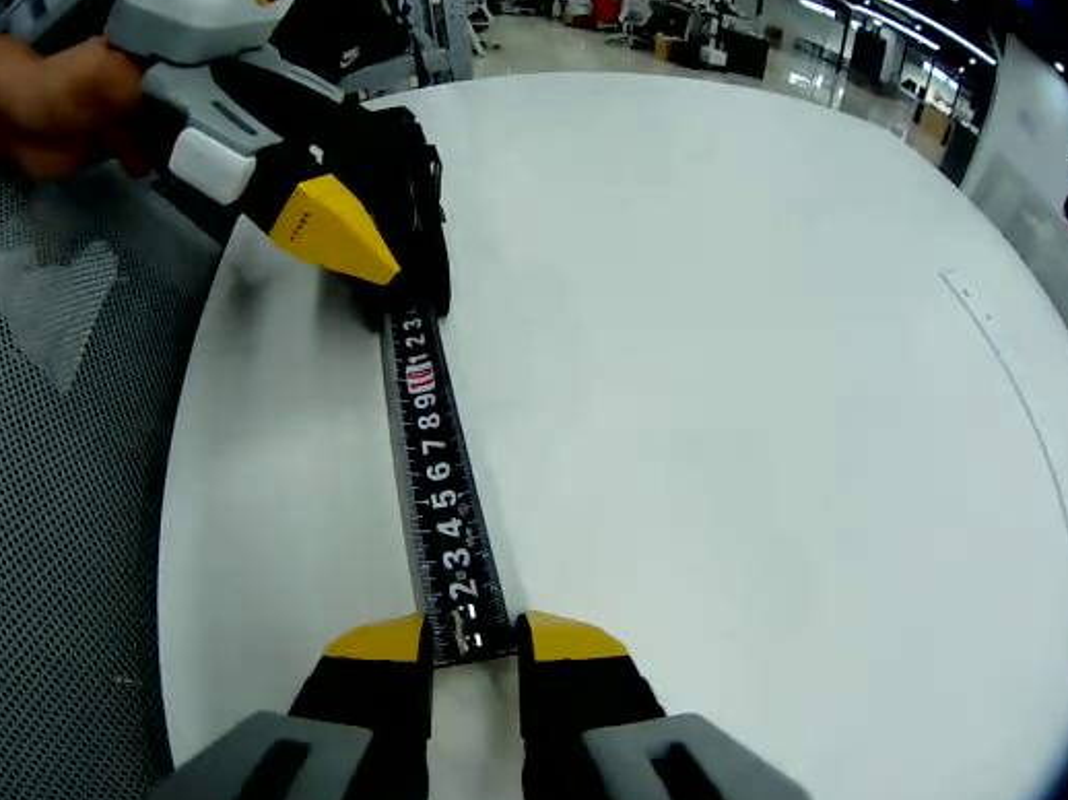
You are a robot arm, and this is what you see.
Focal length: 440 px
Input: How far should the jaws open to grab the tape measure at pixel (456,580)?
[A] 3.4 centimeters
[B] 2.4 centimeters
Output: [B] 2.4 centimeters
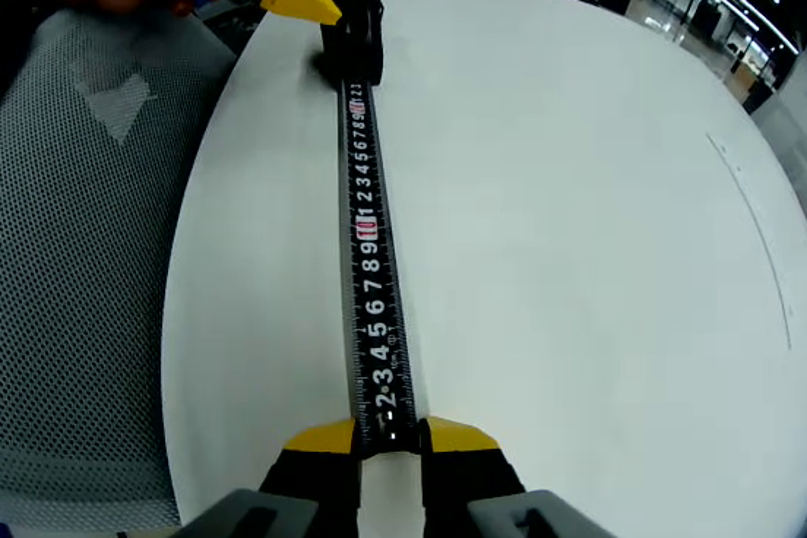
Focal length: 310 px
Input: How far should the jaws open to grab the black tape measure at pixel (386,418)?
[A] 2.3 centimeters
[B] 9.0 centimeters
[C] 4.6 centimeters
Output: [A] 2.3 centimeters
